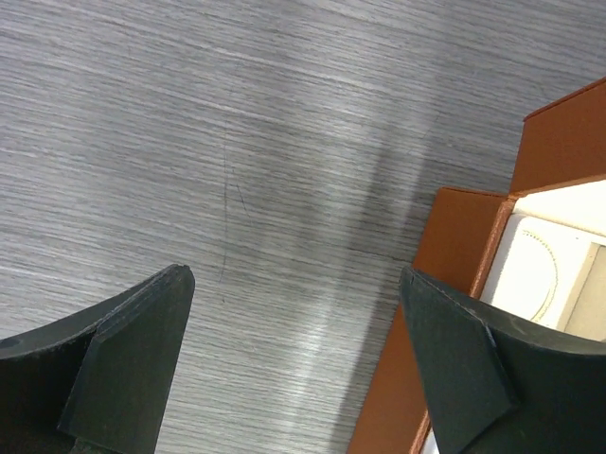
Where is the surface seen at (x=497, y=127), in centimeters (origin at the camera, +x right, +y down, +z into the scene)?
(9.2, -4.9, 17.6)

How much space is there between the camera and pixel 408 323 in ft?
0.458

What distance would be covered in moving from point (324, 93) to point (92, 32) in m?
0.106

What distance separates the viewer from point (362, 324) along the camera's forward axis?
19.1 centimetres

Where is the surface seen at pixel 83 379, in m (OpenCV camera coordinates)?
(-0.045, 0.031, 0.075)

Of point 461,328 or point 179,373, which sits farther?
point 179,373

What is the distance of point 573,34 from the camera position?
0.170 meters

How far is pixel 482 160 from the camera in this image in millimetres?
178

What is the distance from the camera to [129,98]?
0.167 metres

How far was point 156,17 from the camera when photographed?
0.162m

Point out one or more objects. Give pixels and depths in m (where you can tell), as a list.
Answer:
- thin hoop (555,265)
- worktop (237,142): 0.172 m

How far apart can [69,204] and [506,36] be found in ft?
0.715

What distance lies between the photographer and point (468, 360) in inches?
3.56

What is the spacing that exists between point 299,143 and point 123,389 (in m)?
0.122

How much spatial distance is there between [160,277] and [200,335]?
73 millimetres

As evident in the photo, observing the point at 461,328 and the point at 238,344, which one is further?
the point at 238,344

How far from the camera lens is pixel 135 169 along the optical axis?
0.173 metres

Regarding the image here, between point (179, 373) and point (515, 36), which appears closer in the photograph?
point (515, 36)
